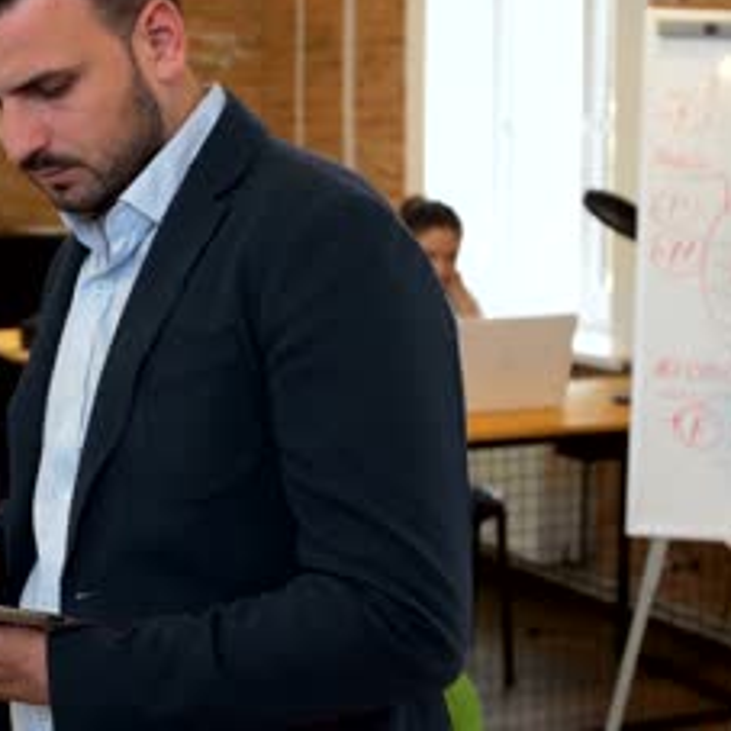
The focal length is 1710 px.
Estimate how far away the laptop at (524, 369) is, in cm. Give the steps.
Opposite edges: (460, 361), (572, 361)
Physical size ≈ 27.8 cm
Apparent size = 572 - 460 = 112 px
Depth = focal length × physical size / apparent size = 1710 × 27.8 / 112 = 424.4 cm
